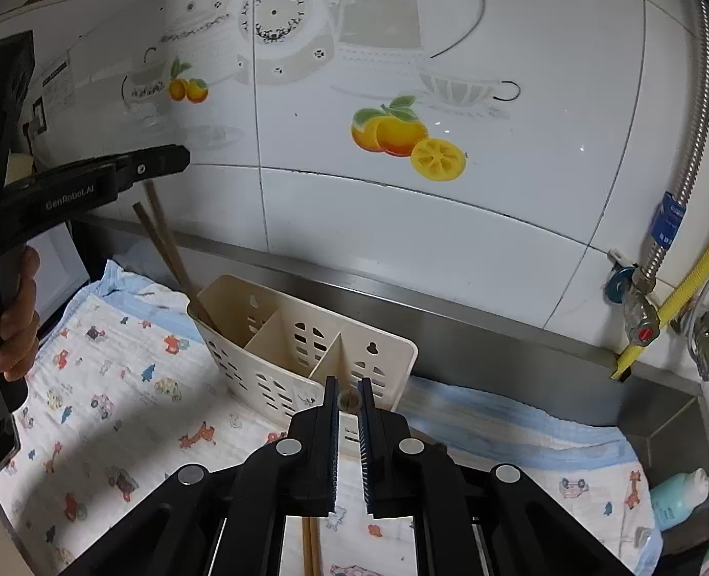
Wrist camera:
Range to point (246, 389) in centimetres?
Estimated at 29.6 cm.
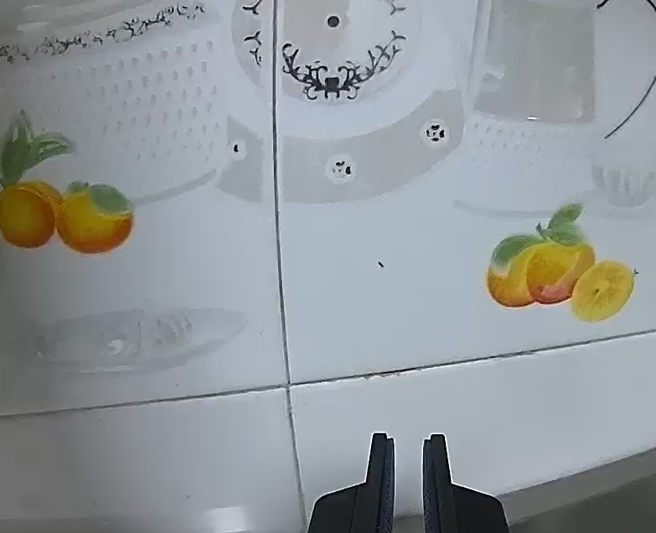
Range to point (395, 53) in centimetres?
Estimated at 20.1 cm.
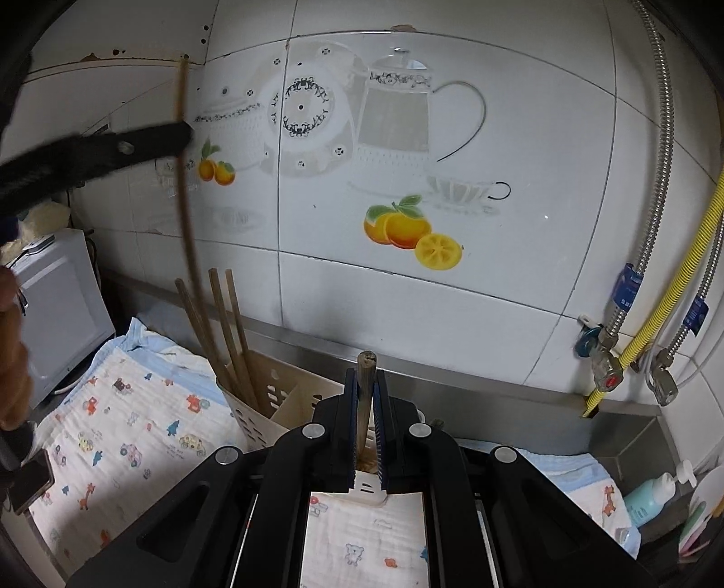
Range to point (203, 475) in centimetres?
Estimated at 5.4 cm.
